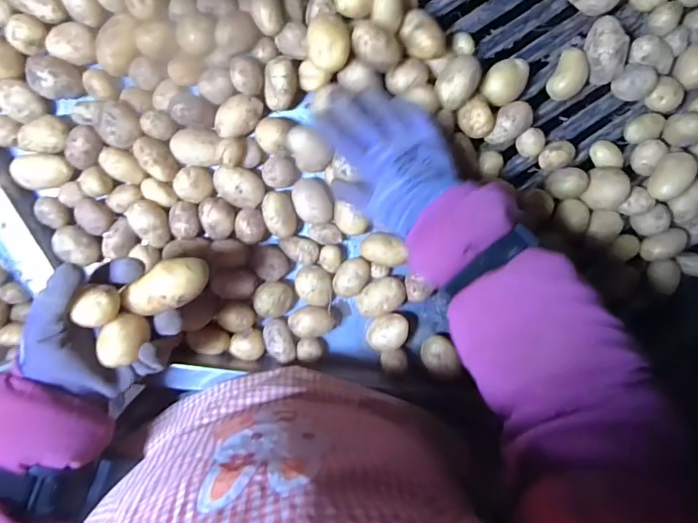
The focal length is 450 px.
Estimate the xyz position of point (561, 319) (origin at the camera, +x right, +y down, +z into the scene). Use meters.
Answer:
(0.139, 0.038, 0.295)

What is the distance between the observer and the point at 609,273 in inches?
19.75

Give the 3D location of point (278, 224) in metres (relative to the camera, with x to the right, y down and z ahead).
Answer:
(-0.071, -0.037, 0.452)

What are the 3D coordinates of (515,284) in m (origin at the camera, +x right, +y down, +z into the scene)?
(0.115, 0.016, 0.315)

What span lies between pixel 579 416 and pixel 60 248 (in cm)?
45.9

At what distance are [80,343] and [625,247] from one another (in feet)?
1.770

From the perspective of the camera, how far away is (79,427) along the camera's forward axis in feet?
1.103

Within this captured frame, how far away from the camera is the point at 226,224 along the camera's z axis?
450 millimetres

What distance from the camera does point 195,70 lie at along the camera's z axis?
433 millimetres

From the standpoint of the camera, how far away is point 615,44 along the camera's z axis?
45.7 cm

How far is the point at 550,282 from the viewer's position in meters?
0.310

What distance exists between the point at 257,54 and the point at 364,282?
246 mm

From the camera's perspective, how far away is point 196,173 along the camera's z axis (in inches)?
17.52

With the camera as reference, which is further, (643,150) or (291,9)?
(643,150)

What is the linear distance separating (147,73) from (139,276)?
0.205 meters

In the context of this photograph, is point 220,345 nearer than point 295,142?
No

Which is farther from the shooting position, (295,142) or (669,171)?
(669,171)

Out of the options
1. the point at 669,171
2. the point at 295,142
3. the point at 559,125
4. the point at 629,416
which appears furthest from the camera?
the point at 559,125

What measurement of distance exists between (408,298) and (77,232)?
33.5 cm

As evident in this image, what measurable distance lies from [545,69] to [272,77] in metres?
0.299

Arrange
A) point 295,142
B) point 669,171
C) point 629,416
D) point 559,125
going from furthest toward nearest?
1. point 559,125
2. point 669,171
3. point 295,142
4. point 629,416

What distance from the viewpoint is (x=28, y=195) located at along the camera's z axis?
1.452ft

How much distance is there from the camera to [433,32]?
16.70 inches
